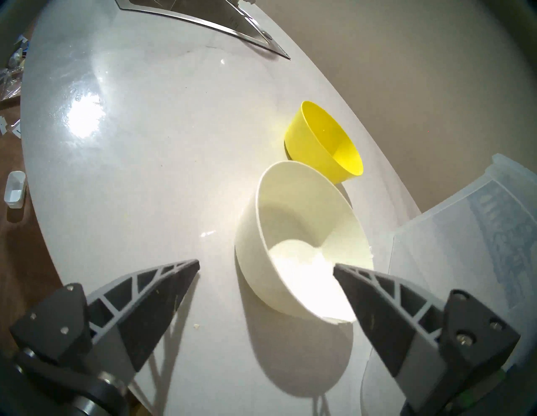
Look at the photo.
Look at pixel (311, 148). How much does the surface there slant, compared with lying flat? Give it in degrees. About 76 deg
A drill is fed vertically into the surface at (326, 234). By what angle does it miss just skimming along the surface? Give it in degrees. About 18 deg
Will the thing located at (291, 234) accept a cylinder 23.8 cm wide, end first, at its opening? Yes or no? No
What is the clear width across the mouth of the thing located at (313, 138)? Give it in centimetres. About 11.2 cm
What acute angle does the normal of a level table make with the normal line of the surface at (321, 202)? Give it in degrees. About 74 deg
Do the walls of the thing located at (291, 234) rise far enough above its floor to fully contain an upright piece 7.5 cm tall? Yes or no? No
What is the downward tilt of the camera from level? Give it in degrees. About 41 deg
